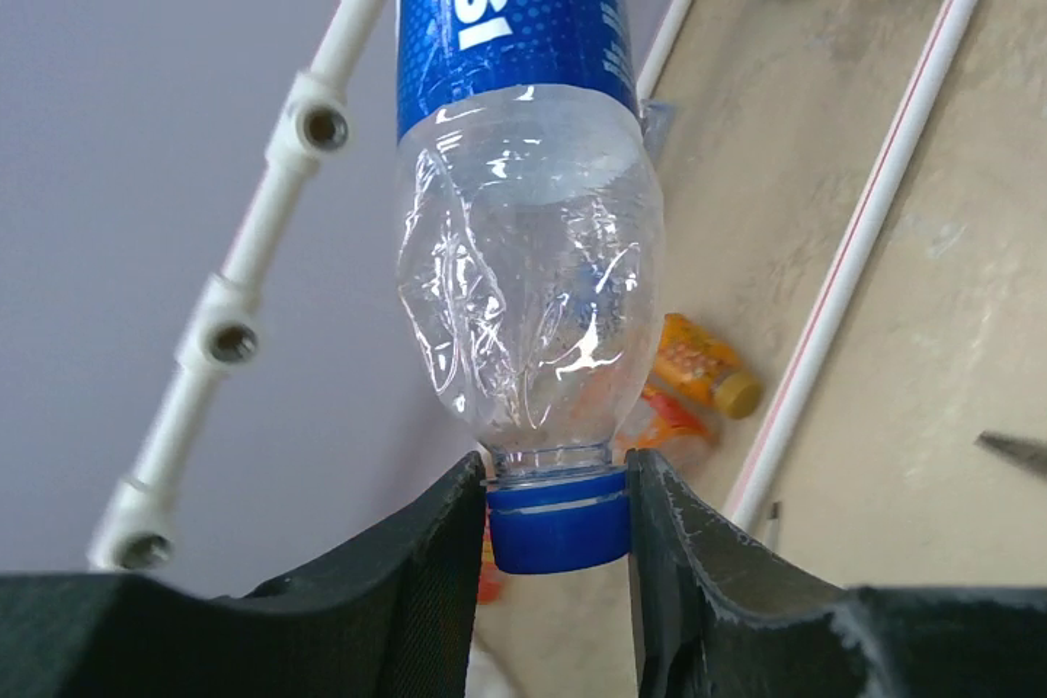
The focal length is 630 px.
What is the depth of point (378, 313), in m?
0.702
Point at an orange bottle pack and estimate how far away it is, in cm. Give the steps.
Position in the image: (697, 364)
Opposite edges: (686, 398), (723, 342)
Size in the image = √((723 − 686)² + (398 − 342)²) = 67 px
Actual size ≈ 6.2 cm
Depth = focal length × actual size ÷ size in the image = 630 × 6.2 ÷ 67 = 58.3 cm
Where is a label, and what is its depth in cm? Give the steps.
Position in the image: (477, 44)
Opposite edges: (398, 69), (630, 65)
Size in the image = √((630 − 398)² + (69 − 65)²) = 232 px
Actual size ≈ 5.1 cm
Depth = focal length × actual size ÷ size in the image = 630 × 5.1 ÷ 232 = 13.8 cm
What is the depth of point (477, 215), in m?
0.123
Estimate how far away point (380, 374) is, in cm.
72.1
